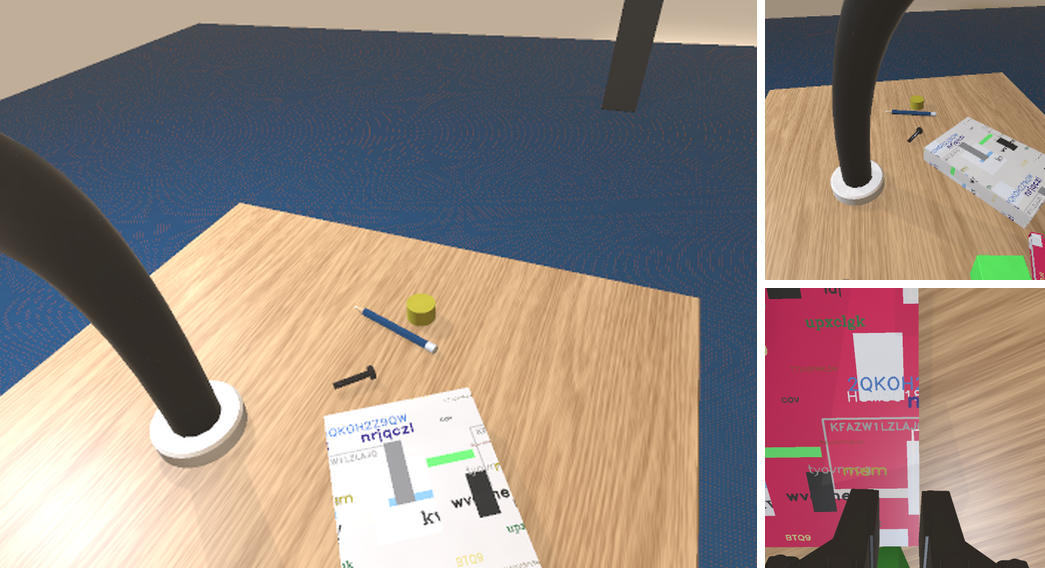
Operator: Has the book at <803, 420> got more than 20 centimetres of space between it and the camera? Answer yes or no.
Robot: no
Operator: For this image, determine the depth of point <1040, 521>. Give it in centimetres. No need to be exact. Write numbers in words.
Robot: eighteen centimetres
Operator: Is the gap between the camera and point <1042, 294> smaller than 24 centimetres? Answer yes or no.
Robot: yes
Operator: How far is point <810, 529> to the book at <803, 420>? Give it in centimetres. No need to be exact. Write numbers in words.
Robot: six centimetres
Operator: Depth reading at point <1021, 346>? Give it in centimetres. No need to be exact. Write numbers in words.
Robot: thirteen centimetres
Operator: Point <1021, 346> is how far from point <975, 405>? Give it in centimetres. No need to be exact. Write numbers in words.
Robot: three centimetres
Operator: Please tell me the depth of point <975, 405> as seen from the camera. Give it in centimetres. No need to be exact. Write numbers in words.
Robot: fifteen centimetres
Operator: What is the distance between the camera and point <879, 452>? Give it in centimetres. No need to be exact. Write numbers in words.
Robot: fifteen centimetres
